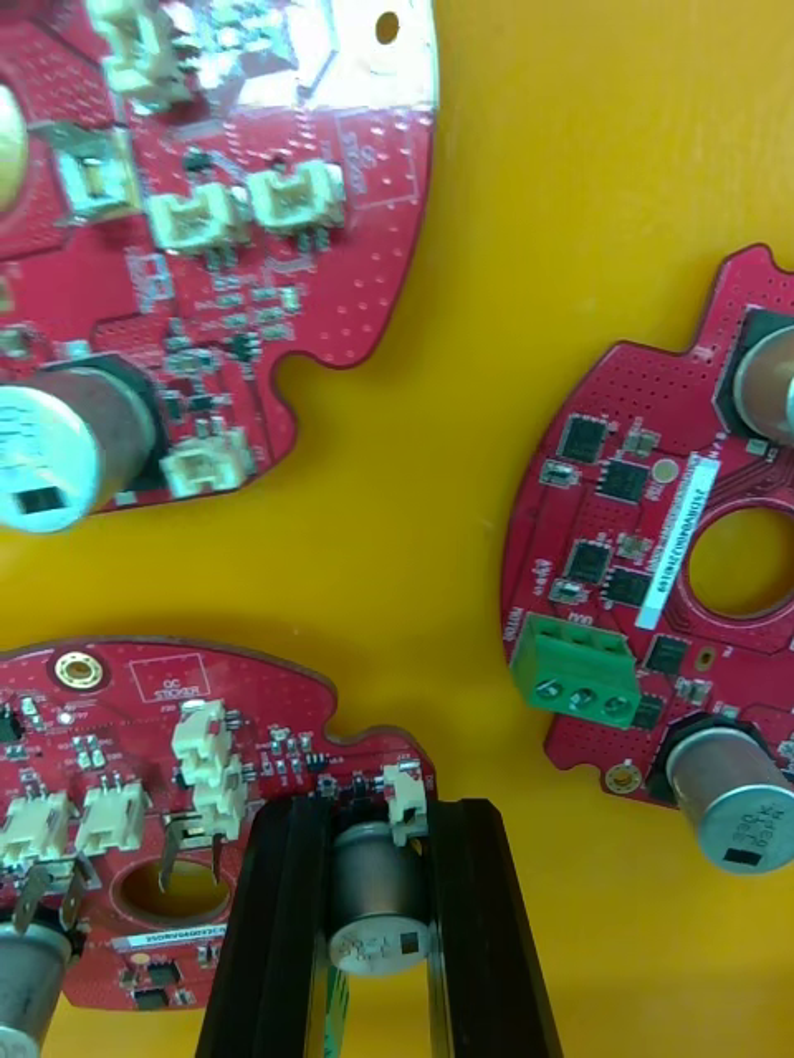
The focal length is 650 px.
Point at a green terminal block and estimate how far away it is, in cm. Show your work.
Position in the image: (578, 665)
Endpoints: (513, 656), (639, 686)
Size in pixels = √((639 - 513)² + (686 - 656)²) = 130 px
Actual size ≈ 1.9 cm
Depth = focal length × actual size / size in pixels = 650 × 1.9 / 130 = 9.5 cm
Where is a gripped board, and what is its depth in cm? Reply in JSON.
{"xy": [118, 810], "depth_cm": 9.6}
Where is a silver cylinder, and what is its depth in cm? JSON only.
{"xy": [377, 908], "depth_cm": 8.7}
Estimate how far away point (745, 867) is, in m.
0.10
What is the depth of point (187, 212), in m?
0.07
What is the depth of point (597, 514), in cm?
9.8
